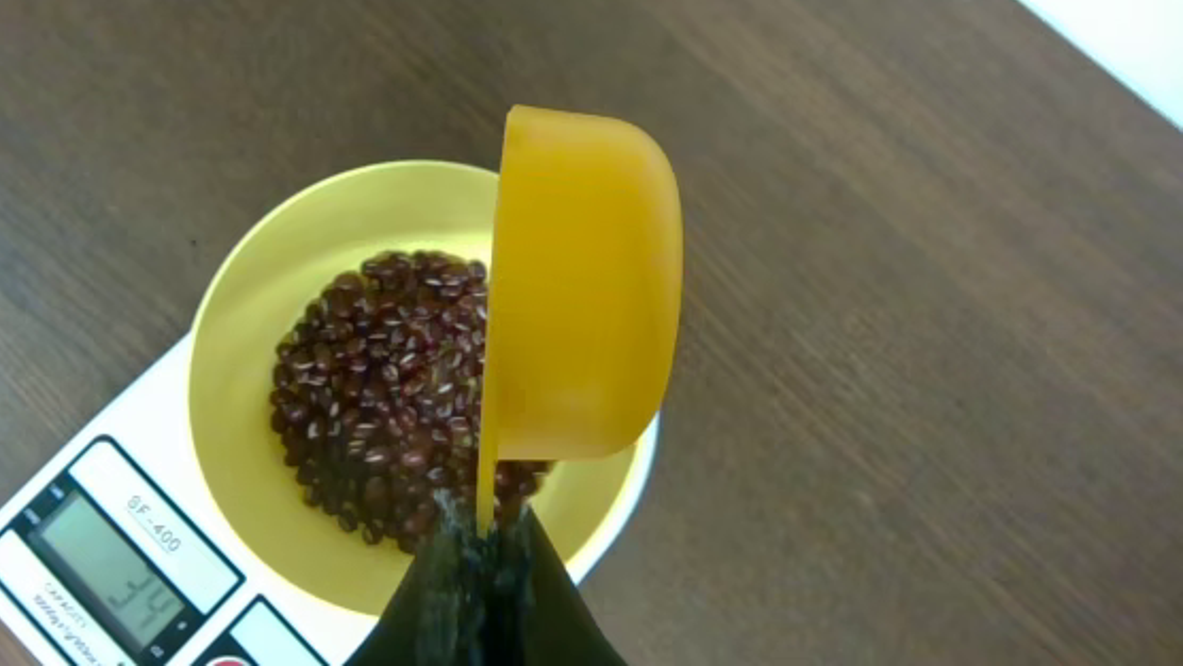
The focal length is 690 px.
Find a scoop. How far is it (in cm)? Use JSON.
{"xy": [584, 286], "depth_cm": 10.5}
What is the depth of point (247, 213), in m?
0.27
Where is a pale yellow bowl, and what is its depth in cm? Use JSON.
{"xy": [413, 205], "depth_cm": 20.6}
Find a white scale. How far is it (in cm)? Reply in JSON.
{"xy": [111, 569], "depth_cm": 21.8}
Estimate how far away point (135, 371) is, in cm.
25.3
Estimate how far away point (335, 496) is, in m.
0.21
